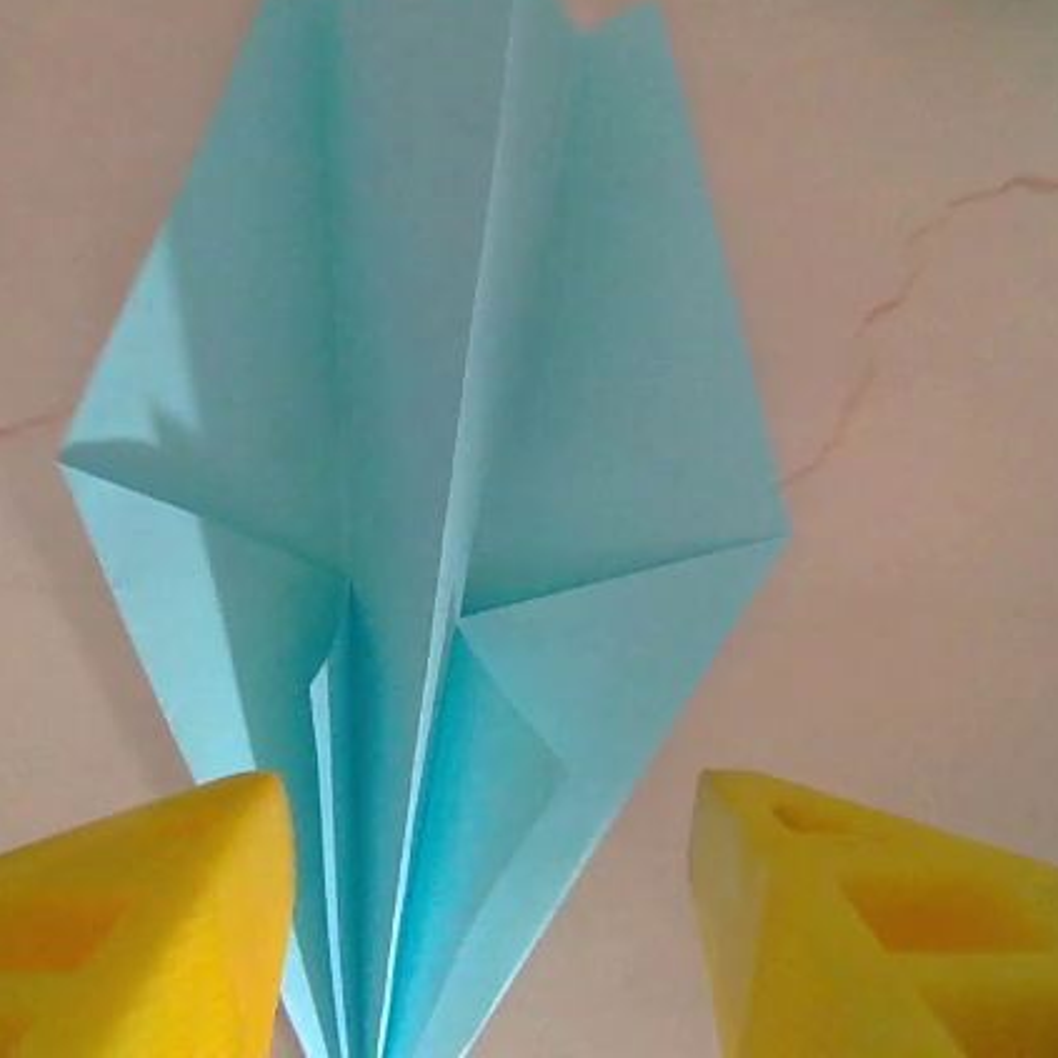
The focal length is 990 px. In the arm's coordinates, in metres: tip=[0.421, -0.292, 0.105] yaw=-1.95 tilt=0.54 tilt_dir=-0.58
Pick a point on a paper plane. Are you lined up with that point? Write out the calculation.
Paper plane: at (436, 408)
Going straight down, the gripper lands at: (443, 713)
Error right in the image ≈ -0.001 m
Error up in the image ≈ 0.048 m
Image right, in the arm's axes = (cos(yaw), sin(yaw)) = (cos(-1.95), sin(-1.95)) = (-0.370, -0.929)
Image up, in the arm's axes = (-sin(yaw), cos(yaw)) = (0.929, -0.370)
Move = error right × image right + error up × image up = -0.001 × (-0.370, -0.929) + 0.048 × (0.929, -0.370) = (0.045, -0.017) m
New position = tip + move = (0.421, -0.292) + (0.045, -0.017) = (0.466, -0.309) m
Distance to move = √(0.045² + (-0.017)²) = 0.048 m
Lined up (within 0.02 m)? 0.048 ≥ 0.02, so no
